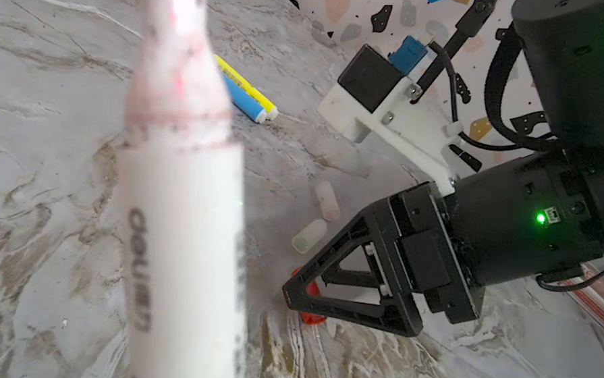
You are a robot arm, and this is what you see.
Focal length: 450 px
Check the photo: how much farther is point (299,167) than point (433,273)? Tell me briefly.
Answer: My estimate is 0.226m.
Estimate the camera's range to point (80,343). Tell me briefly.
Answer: The camera is 0.227m from point (80,343).
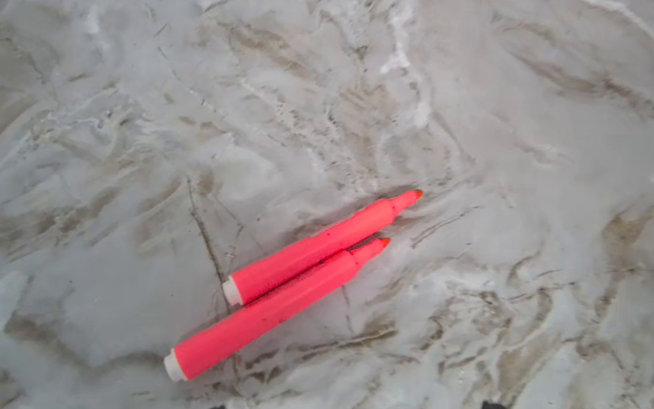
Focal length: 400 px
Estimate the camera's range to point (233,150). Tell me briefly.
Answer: The camera is 0.241m from point (233,150).
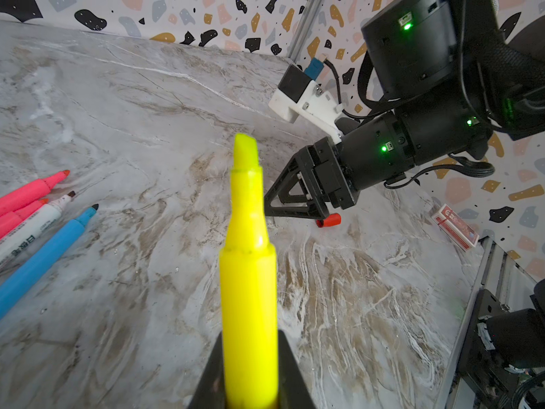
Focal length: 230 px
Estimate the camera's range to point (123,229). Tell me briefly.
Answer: The camera is 0.221m from point (123,229).
